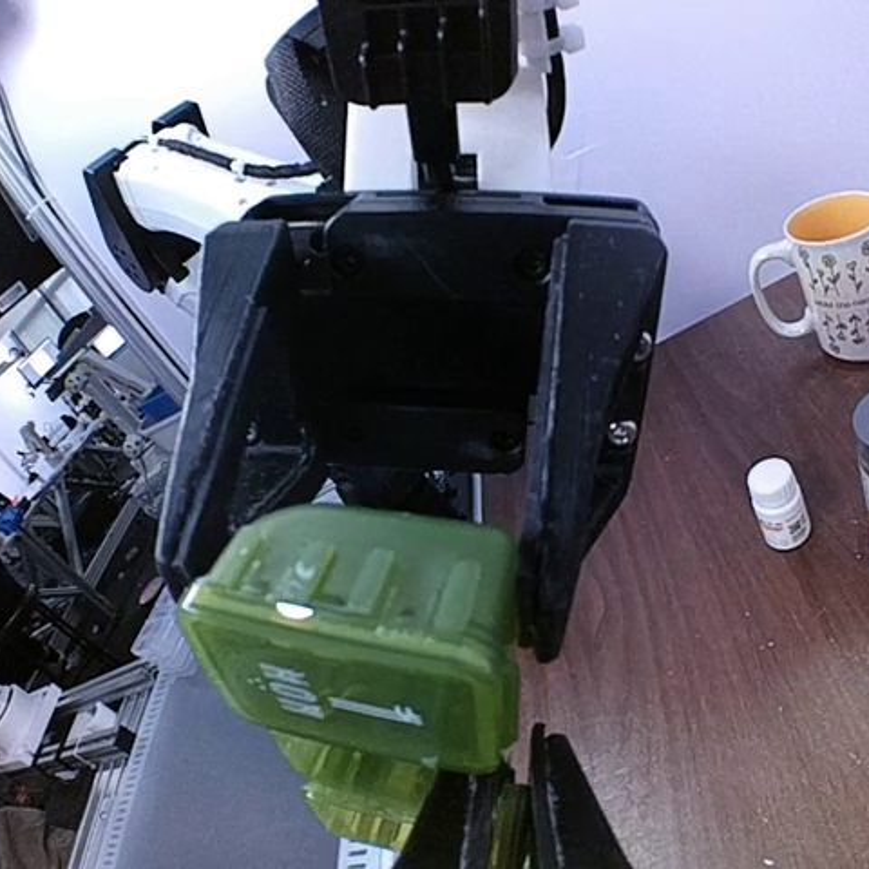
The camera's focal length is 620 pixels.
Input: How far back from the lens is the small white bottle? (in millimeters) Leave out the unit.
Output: 348
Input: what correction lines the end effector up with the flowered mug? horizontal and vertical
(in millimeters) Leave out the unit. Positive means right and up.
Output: (244, 52)
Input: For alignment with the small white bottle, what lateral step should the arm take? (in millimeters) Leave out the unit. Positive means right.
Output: 164
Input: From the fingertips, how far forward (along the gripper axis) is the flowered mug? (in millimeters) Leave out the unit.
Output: 347
